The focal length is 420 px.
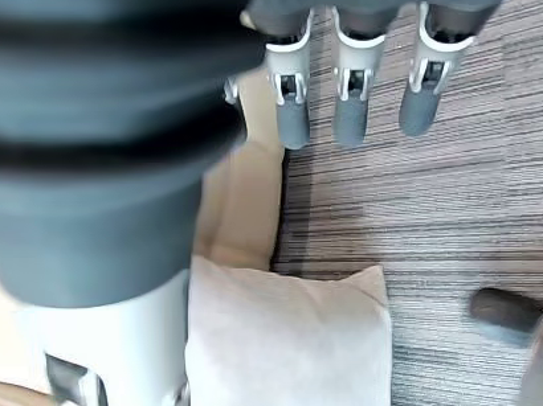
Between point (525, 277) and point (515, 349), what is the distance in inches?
3.95

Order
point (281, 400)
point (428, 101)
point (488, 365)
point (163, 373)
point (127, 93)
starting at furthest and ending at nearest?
point (488, 365)
point (281, 400)
point (428, 101)
point (163, 373)
point (127, 93)

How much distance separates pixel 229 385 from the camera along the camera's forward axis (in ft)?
1.35

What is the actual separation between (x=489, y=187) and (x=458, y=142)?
3.44 inches

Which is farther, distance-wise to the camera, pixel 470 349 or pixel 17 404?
pixel 470 349

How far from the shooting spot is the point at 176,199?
0.06m

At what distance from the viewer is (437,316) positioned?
0.62m

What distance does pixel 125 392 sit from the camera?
9.0 cm

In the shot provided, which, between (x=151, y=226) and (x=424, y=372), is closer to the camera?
(x=151, y=226)

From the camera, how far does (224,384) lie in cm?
40.9

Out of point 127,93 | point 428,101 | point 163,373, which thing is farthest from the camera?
point 428,101

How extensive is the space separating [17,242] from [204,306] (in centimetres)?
38.5

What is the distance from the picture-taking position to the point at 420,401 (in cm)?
60.1

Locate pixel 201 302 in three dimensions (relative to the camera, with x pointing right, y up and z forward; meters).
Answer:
(-0.073, -0.105, 0.432)

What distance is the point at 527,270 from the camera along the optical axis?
57.7cm

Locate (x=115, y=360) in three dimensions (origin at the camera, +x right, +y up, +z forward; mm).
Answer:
(-31, -32, 82)

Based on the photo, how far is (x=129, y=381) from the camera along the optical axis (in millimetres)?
88

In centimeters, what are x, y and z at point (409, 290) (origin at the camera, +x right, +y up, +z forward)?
(21.8, -13.9, 65.1)

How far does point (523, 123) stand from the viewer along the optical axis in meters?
0.62

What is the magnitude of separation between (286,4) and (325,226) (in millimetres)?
703

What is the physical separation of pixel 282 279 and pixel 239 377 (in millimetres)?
148

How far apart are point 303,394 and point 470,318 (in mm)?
294
